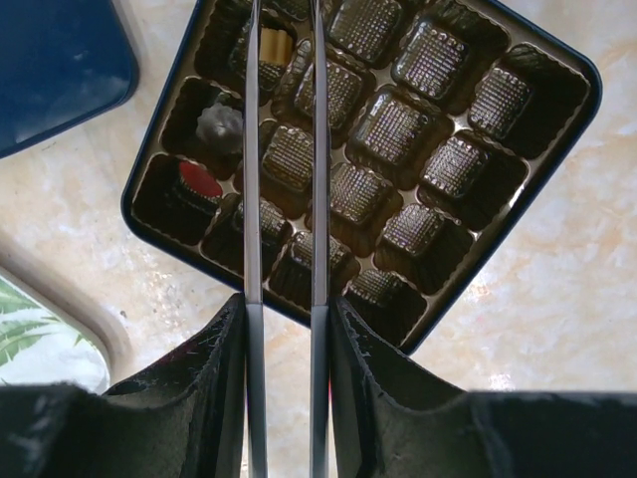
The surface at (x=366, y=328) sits 110 millimetres from the camera.
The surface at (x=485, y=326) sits 300 millimetres from the camera.
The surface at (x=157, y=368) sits 82 millimetres from the camera.
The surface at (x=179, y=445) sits 51 millimetres from the camera.
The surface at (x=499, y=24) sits 194 millimetres from the camera.
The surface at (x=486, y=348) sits 305 millimetres from the camera.
